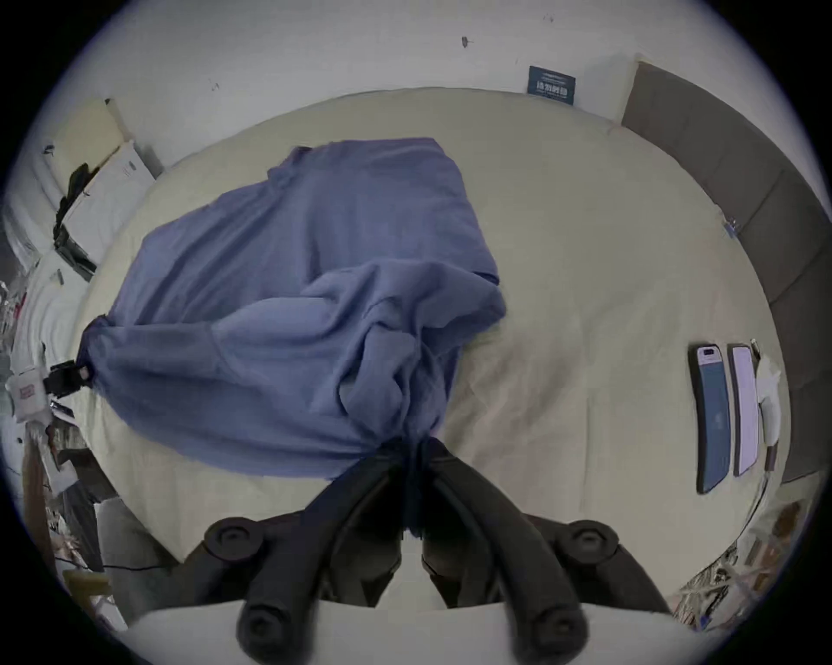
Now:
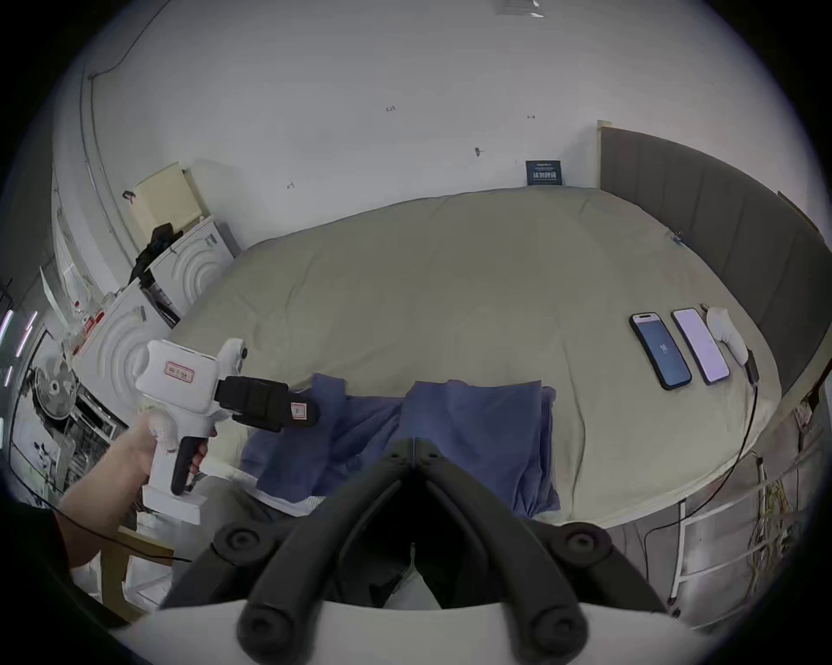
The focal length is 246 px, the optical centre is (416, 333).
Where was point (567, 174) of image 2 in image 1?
[580, 96]
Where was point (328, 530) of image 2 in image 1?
on the gripper
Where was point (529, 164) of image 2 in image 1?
[534, 70]
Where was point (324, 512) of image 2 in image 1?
on the gripper
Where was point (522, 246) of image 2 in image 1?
[520, 159]
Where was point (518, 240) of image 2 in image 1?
[512, 148]
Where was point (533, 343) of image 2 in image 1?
[526, 395]
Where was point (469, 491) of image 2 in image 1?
on the gripper
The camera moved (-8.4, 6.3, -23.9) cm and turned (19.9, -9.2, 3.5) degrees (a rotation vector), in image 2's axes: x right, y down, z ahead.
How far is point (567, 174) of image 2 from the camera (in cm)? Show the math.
In image 1: (580, 96)
Lens distortion: too large to triangulate
Depth ~ 87.8 cm
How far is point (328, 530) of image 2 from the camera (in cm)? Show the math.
In image 1: it moves with the camera, so can't triangulate
Depth ~ 4.8 cm
